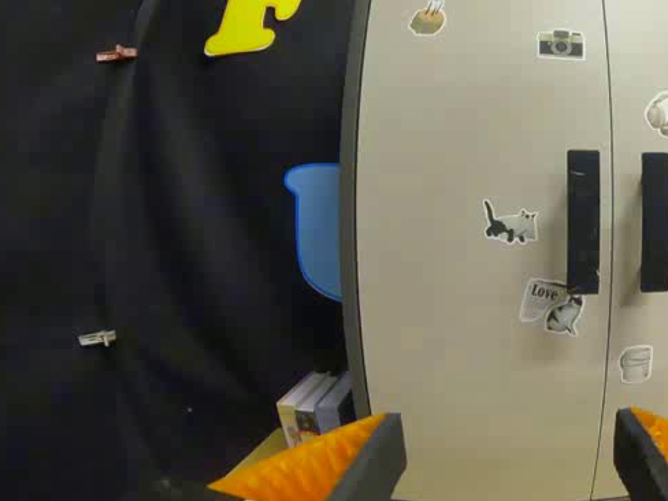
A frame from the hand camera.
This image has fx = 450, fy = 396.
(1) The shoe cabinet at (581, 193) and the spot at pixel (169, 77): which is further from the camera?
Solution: the spot at pixel (169, 77)
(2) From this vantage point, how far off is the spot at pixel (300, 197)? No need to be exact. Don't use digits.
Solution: ninety centimetres
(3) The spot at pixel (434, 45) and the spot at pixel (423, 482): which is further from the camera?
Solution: the spot at pixel (423, 482)
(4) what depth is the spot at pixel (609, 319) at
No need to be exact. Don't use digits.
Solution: thirty-six centimetres
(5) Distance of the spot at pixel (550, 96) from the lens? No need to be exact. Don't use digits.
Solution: thirty-six centimetres
